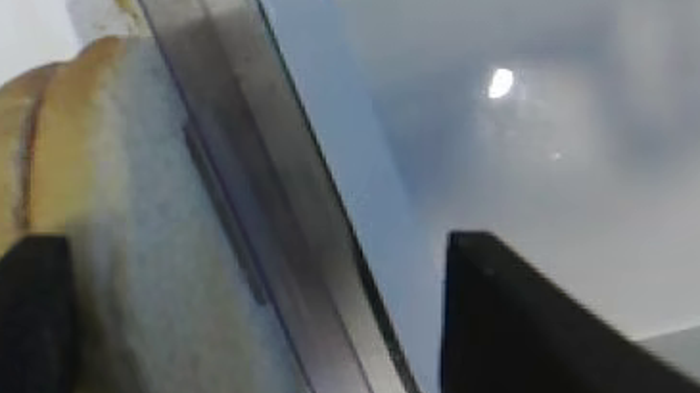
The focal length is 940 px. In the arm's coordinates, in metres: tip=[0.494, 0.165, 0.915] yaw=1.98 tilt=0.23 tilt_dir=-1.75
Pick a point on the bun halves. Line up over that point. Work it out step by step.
Bun halves: at (144, 344)
Where the gripper would land: (327, 124)
Offset right in the image ≈ -0.017 m
Offset up in the image ≈ -0.010 m
Image right, in the arm's axes = (cos(yaw), sin(yaw)) = (cos(1.98), sin(1.98)) = (-0.398, 0.917)
Image up, in the arm's axes = (-sin(yaw), cos(yaw)) = (-0.917, -0.398)
Move = offset right × image right + offset up × image up = -0.017 × (-0.398, 0.917) + (-0.010) × (-0.917, -0.398) = (0.016, -0.012) m
Goal = tip + move = (0.494, 0.165) + (0.016, -0.012) = (0.510, 0.153) m
Distance to move = √(0.016² + (-0.012)²) = 0.02000 m
Lined up already (within 0.02 m)? 0.02000 ≥ 0.02, so no
